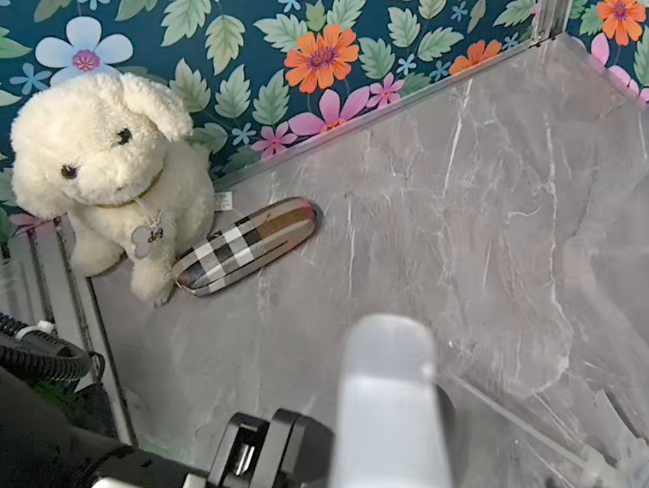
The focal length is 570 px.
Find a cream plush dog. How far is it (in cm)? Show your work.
Position in the image: (109, 165)
Edges: (17, 116), (207, 229)
Apparent size = sqrt((207 - 17)**2 + (229 - 116)**2) = 221 px
Physical size ~ 21.6 cm
Depth = focal length * physical size / apparent size = 570 * 21.6 / 221 = 55.7 cm
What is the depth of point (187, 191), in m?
0.62
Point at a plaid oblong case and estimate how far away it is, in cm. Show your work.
Position in the image: (274, 230)
Edges: (176, 281), (317, 211)
Apparent size = sqrt((317 - 176)**2 + (281 - 211)**2) = 157 px
Physical size ~ 16.7 cm
Depth = focal length * physical size / apparent size = 570 * 16.7 / 157 = 60.6 cm
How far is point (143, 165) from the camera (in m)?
0.53
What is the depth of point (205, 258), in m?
0.62
